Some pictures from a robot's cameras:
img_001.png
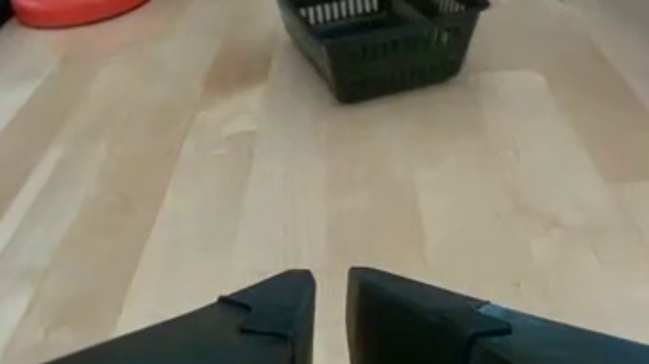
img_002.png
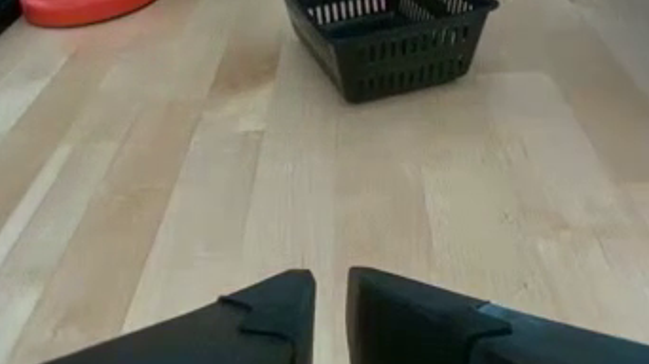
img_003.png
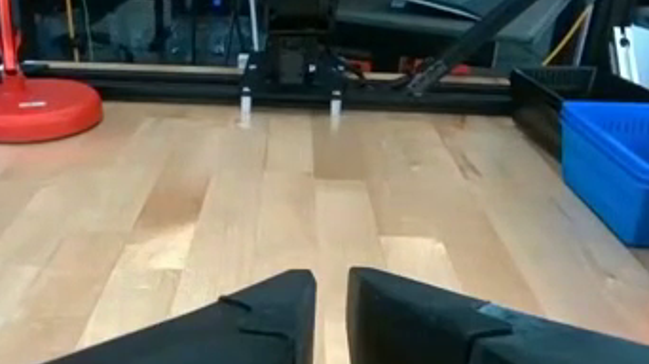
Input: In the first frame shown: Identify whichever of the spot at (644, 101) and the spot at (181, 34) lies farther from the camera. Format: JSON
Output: {"answer": "spot at (181, 34)"}
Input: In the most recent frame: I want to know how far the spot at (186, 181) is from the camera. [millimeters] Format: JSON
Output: {"answer_mm": 543}
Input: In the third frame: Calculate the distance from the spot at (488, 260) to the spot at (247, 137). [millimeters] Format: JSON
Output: {"answer_mm": 297}
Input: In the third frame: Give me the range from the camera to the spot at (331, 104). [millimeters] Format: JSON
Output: {"answer_mm": 736}
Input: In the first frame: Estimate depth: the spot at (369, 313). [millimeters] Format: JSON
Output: {"answer_mm": 91}
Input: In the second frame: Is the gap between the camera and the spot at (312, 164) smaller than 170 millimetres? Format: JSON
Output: {"answer": false}
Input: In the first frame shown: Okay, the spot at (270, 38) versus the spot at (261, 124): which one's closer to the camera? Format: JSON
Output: {"answer": "spot at (261, 124)"}
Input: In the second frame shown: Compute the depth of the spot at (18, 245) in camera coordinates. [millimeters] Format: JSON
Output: {"answer_mm": 323}
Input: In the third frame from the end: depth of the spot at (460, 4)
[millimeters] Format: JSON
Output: {"answer_mm": 415}
